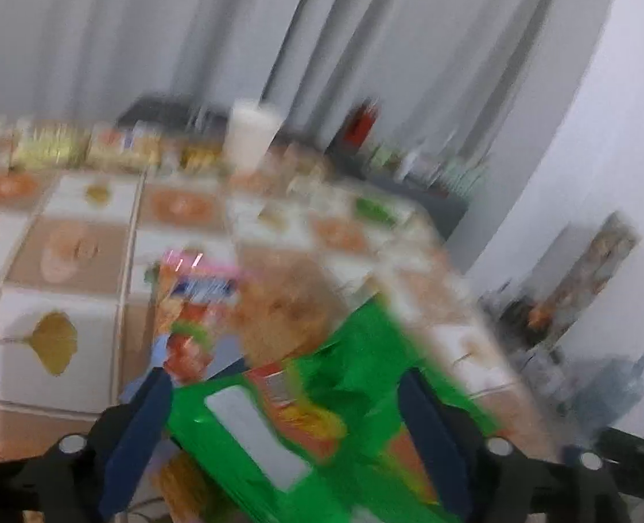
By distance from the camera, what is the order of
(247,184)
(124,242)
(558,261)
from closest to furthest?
(124,242) < (247,184) < (558,261)

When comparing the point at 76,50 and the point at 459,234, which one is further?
the point at 459,234

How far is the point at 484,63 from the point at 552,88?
325 millimetres

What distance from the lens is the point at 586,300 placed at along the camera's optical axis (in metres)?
1.294

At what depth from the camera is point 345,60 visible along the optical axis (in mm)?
1079

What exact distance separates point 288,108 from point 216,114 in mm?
248

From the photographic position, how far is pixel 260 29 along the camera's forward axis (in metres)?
0.862

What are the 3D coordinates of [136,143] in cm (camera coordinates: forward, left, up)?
(40.0, 23.6, 16.0)

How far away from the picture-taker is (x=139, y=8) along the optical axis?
725mm

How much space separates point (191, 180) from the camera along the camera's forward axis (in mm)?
412

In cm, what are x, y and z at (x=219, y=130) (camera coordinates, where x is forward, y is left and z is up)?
(78.3, 23.7, 31.8)

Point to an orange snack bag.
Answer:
(222, 313)

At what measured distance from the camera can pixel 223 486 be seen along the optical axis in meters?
0.106

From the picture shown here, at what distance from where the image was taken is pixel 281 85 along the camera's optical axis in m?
0.985

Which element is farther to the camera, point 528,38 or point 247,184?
point 528,38

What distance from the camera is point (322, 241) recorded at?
0.422m

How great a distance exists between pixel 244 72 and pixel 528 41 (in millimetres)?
1318

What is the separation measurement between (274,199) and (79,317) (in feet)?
1.011

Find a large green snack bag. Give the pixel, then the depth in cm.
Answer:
(327,449), 14.8 cm
